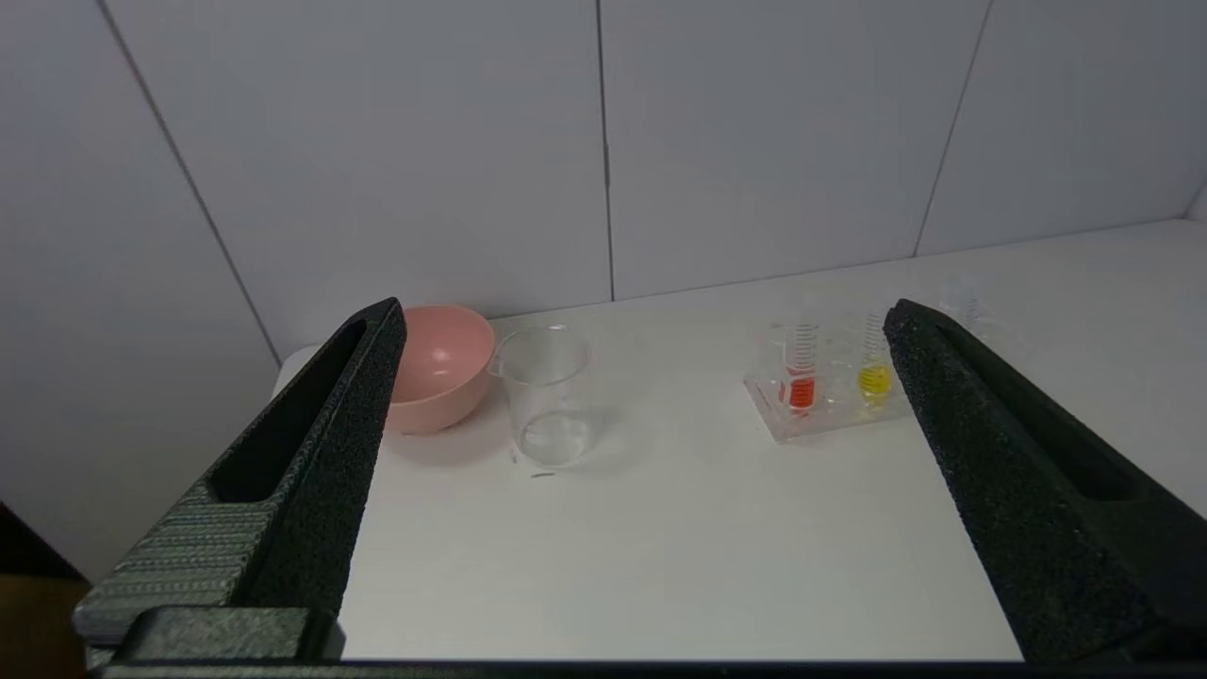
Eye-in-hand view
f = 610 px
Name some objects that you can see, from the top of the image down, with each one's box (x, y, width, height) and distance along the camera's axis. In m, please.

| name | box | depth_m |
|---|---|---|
| pink bowl | [386, 306, 108, 128] | 0.622 |
| clear glass beaker | [489, 325, 104, 143] | 0.561 |

